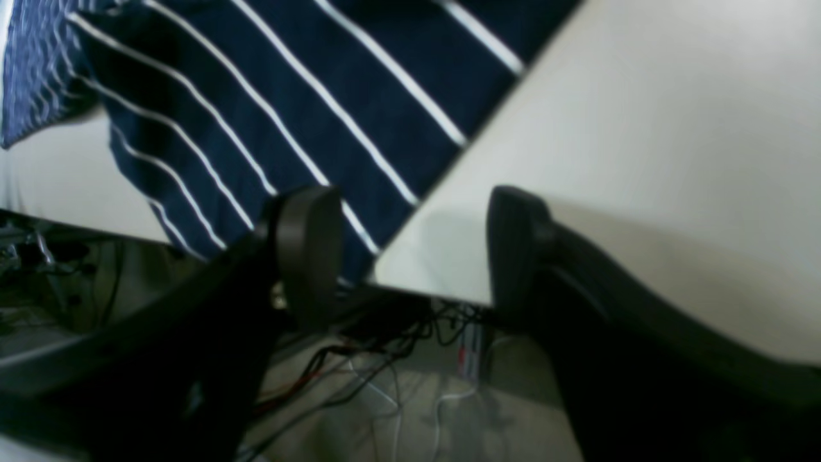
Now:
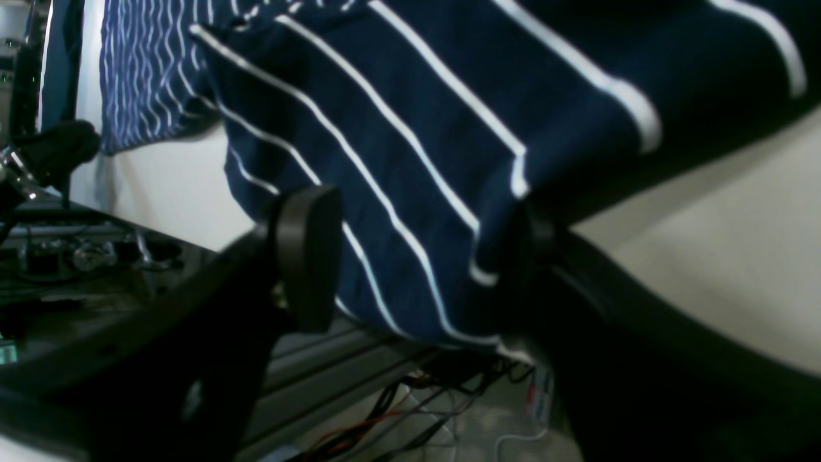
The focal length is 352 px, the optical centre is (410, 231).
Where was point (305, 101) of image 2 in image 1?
[180, 79]
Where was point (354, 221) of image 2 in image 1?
[234, 188]
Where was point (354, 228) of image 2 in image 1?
[236, 194]
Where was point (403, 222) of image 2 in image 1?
[271, 180]
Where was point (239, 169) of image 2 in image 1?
[124, 146]
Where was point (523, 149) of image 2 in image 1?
[345, 114]
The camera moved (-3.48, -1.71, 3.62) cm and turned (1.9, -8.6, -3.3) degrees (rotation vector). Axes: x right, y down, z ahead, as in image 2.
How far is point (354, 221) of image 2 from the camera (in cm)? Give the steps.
Same point in image 1: (234, 188)
Lens distortion: small
Corrected for the turn = (234, 188) rotated by (-1.9, 8.6, 3.3) degrees = (299, 194)
Shift in x = 299 - 354 = -55 px
Pixels from centre = 299 - 410 = -111 px
Depth = (focal length · move right - pixels from centre · move ahead) / shift = (352 · (-3.48) - (-111) · 3.62) / (-55) = (-1224.96 - (-401.82)) / (-55) = -823.14 / (-55) = 15.0 cm
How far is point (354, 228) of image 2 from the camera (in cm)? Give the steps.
Same point in image 1: (236, 194)
Lens distortion: small
Corrected for the turn = (236, 194) rotated by (-1.9, 8.6, 3.3) degrees = (300, 200)
Shift in x = 300 - 354 = -54 px
Pixels from centre = 300 - 410 = -110 px
Depth = (focal length · move right - pixels from centre · move ahead) / shift = (352 · (-3.48) - (-110) · 3.62) / (-54) = (-1224.96 - (-398.2)) / (-54) = -826.76 / (-54) = 15.3 cm
